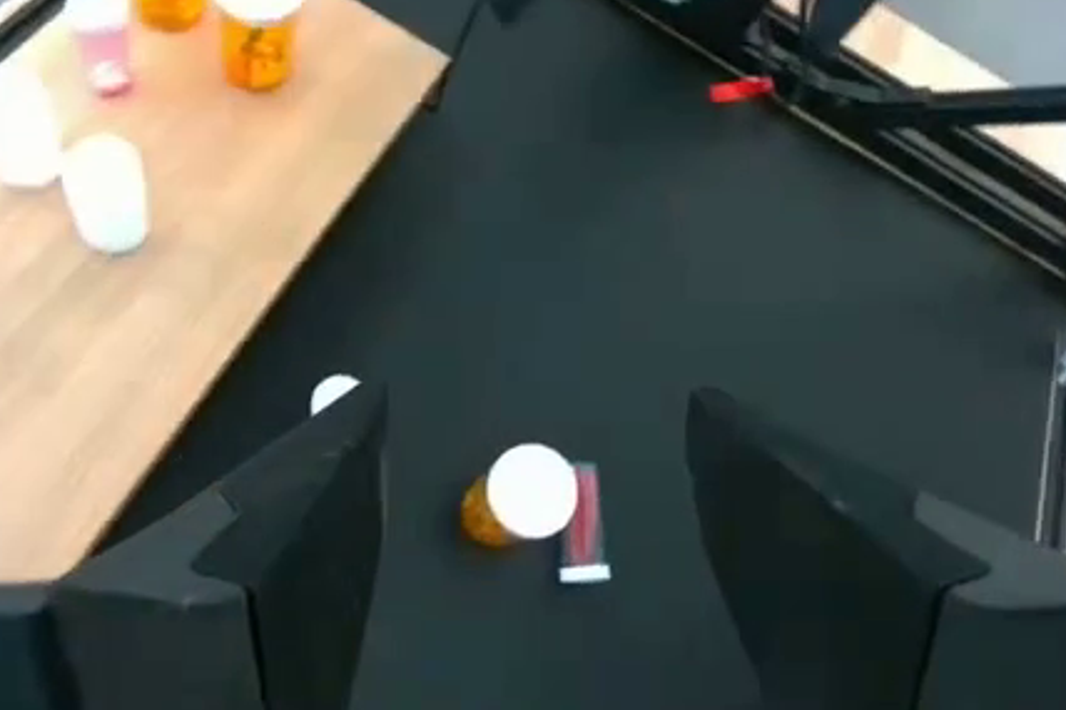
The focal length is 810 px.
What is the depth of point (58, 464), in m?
0.35
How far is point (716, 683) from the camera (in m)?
0.43
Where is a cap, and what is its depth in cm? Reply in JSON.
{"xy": [529, 487], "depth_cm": 38.5}
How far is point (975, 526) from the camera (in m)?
0.07
